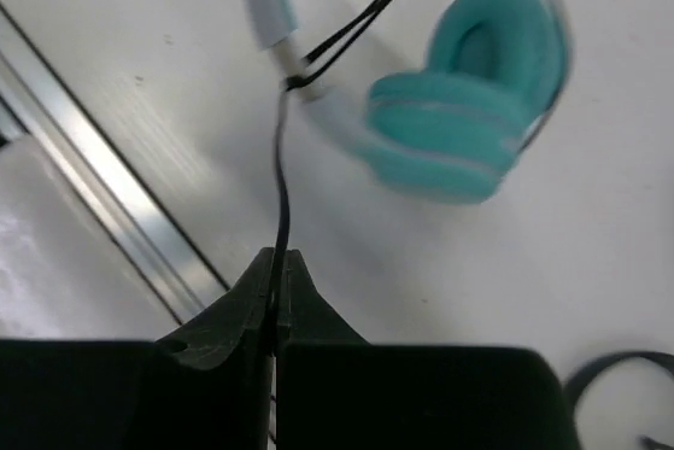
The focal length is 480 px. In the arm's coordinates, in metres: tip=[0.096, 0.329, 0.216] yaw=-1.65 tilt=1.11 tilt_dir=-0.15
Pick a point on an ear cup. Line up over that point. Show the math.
Ear cup: pixel (498, 36)
Where the gripper would land: (251, 290)
Gap right in the picture ≈ 0.122 m
Gap up in the picture ≈ 0.127 m
Picture right, in the arm's axes = (cos(yaw), sin(yaw)) = (cos(-1.65), sin(-1.65)) = (-0.079, -0.997)
Picture up, in the arm's axes = (-sin(yaw), cos(yaw)) = (0.997, -0.079)
Move = gap right × picture right + gap up × picture up = 0.122 × (-0.079, -0.997) + 0.127 × (0.997, -0.079) = (0.117, -0.132) m
Goal = tip + move = (0.096, 0.329) + (0.117, -0.132) = (0.213, 0.197) m
Length of the move = √(0.117² + (-0.132)²) = 0.176 m
Lined up to begin with (within 0.02 m)? 0.176 ≥ 0.02, so no
